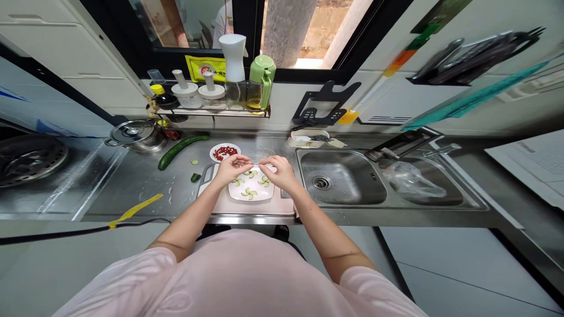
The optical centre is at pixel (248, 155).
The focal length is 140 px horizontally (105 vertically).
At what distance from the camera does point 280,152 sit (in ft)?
2.317

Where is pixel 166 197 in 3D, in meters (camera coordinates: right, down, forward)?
(-0.324, 0.220, 0.554)

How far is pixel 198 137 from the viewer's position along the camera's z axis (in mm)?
718

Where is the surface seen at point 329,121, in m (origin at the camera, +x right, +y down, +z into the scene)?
(0.332, -0.186, 0.572)

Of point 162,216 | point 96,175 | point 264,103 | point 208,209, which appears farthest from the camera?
point 96,175

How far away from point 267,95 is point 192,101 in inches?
9.36

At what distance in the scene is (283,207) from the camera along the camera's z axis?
53.7 cm

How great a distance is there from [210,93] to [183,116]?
17.0 centimetres

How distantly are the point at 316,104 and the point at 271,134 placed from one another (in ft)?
0.892

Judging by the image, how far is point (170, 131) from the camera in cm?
65.8

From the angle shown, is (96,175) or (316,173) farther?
(316,173)

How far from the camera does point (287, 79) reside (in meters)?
0.470

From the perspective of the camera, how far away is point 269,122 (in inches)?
27.99

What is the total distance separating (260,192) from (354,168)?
62.6cm

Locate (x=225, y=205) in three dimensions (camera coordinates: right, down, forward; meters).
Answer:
(-0.086, 0.254, 0.536)

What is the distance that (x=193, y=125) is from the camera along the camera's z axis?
0.683m

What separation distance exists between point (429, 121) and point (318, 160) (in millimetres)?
483

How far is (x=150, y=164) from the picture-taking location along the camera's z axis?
25.42 inches

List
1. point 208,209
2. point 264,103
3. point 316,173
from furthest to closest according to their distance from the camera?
point 316,173
point 264,103
point 208,209

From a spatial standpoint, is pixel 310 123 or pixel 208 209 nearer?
pixel 208 209

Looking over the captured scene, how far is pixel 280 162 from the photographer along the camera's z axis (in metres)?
0.361

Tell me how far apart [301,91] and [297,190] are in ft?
1.768
